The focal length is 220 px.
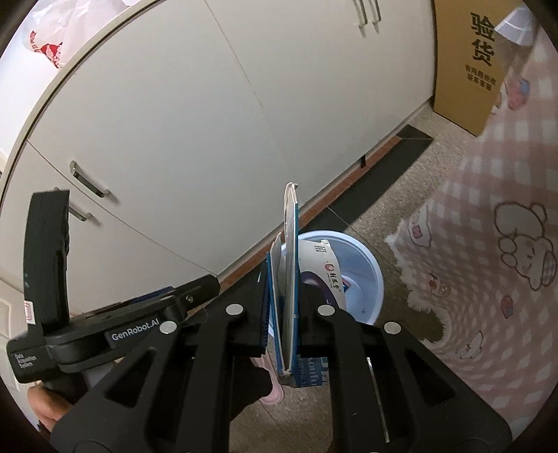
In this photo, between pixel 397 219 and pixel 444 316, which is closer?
pixel 444 316

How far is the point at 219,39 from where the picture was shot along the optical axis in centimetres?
26.4

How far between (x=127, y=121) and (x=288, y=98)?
32.7 centimetres

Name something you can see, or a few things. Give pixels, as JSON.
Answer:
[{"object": "flattened blue-and-white carton", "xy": [290, 264]}, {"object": "bin", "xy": [362, 268]}, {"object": "pink checked cloth", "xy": [488, 227]}]

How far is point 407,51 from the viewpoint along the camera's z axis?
0.493 m

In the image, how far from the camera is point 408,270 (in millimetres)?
324

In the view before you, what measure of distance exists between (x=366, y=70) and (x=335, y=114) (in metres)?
0.174

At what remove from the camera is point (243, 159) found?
1.519 ft

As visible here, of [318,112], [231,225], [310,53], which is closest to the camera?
[310,53]

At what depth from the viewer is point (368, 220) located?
0.681 metres

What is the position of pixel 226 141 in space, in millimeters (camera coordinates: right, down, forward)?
(-107, -147, 410)

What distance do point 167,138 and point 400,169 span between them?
2.560ft

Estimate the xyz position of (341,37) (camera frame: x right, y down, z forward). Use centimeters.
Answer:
(14.8, -42.0, 36.8)

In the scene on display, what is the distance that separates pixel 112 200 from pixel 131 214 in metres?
0.055

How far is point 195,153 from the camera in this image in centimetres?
38.7

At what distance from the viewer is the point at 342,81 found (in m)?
0.462

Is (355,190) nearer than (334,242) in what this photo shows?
No

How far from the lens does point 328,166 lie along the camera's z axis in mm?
654
